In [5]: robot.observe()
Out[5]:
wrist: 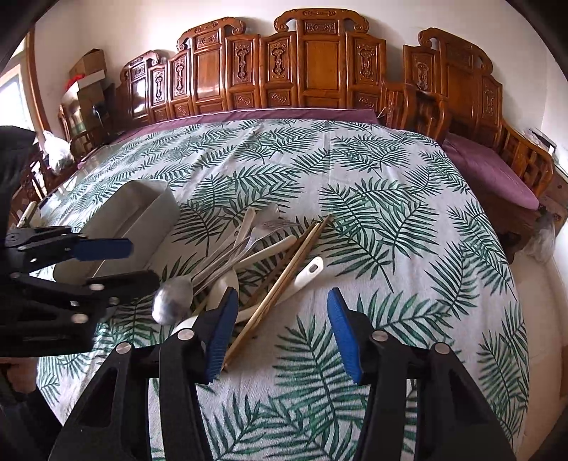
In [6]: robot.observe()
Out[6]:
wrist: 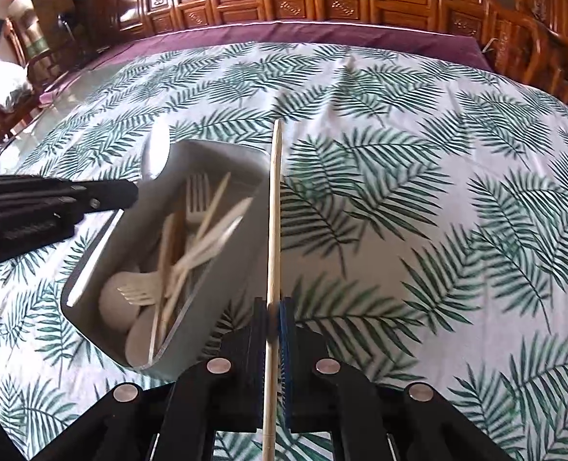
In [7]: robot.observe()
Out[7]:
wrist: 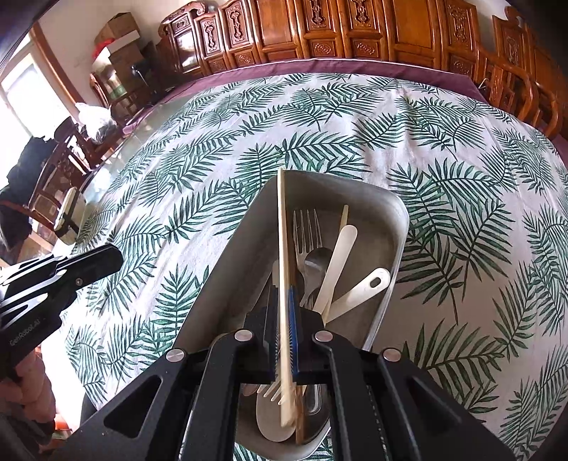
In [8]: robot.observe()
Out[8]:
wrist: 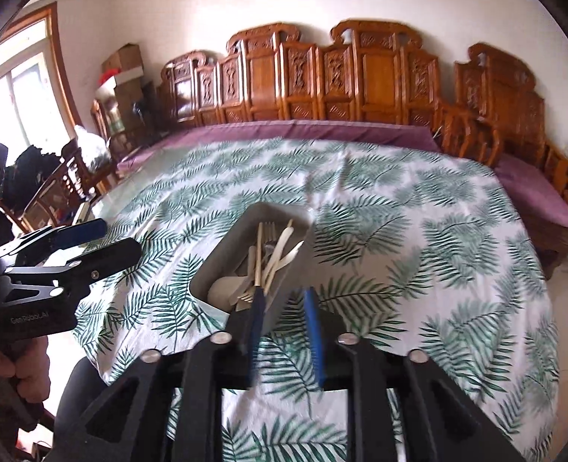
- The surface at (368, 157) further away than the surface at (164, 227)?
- yep
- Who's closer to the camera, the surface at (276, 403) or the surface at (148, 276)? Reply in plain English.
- Of the surface at (276, 403) and the surface at (148, 276), the lower depth value goes to the surface at (276, 403).
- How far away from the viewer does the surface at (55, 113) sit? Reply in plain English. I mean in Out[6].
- The camera is separated from the surface at (55, 113) by 57.3 cm.
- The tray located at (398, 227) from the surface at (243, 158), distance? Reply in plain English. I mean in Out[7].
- The distance of the tray located at (398, 227) from the surface at (243, 158) is about 22.4 cm.
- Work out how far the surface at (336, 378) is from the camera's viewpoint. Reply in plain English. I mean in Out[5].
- The surface at (336, 378) has a depth from the camera of 14.4 cm.
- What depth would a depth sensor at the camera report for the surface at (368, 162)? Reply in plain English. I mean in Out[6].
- The camera is separated from the surface at (368, 162) by 30.3 cm.
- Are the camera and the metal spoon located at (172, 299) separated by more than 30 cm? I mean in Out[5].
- nope
